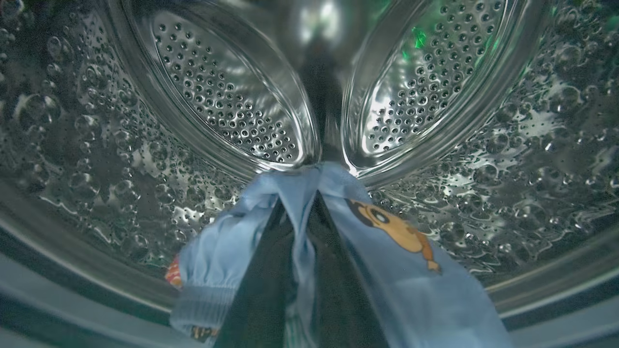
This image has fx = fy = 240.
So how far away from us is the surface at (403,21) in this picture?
271 millimeters
